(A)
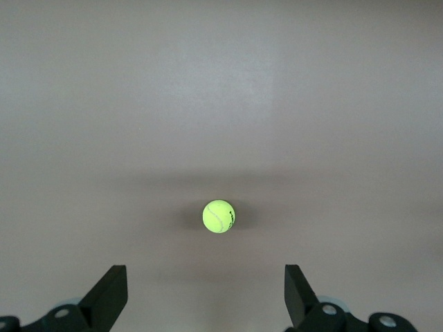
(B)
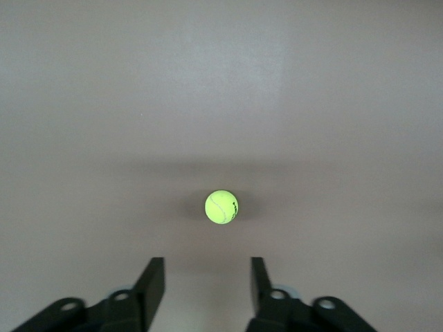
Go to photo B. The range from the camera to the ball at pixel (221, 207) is 0.499 m.
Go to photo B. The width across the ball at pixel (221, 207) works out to 0.064 m.
